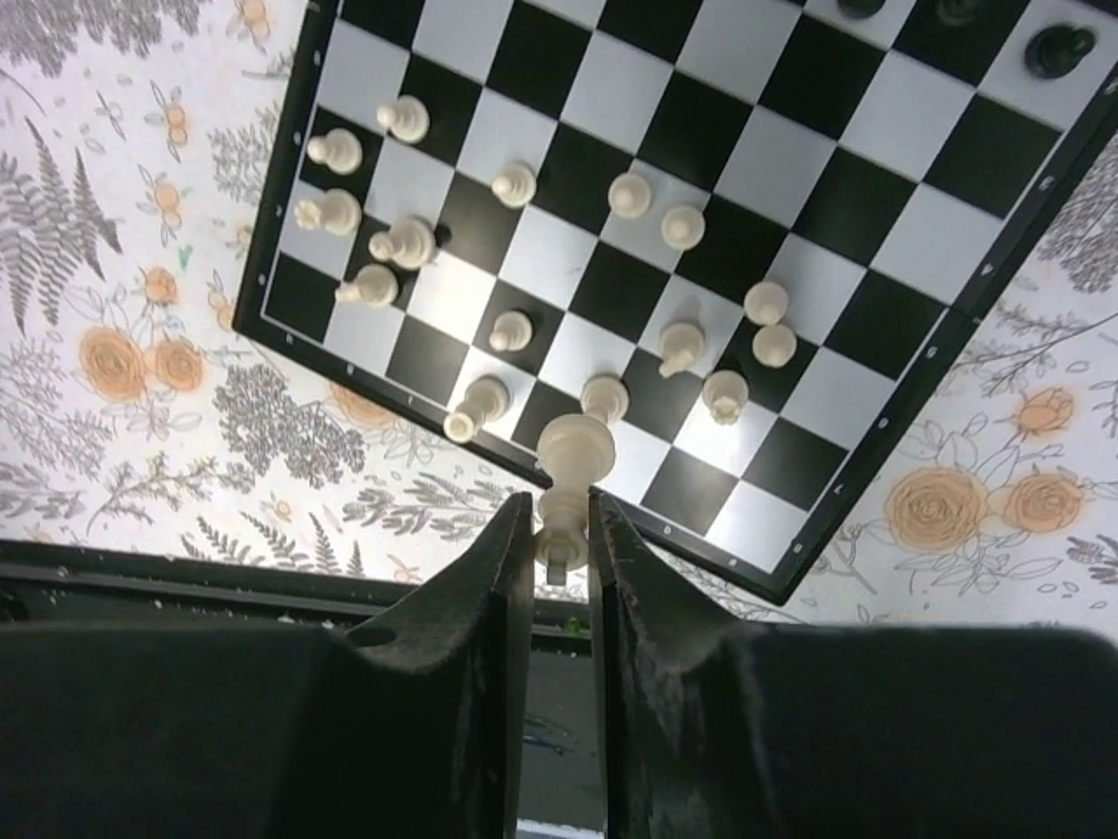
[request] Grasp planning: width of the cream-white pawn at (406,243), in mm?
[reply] 19 mm
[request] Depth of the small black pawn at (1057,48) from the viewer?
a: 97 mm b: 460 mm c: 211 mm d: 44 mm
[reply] c
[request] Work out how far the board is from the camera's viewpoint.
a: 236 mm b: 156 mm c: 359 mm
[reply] a
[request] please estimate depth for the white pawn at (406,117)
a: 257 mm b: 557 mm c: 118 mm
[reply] a
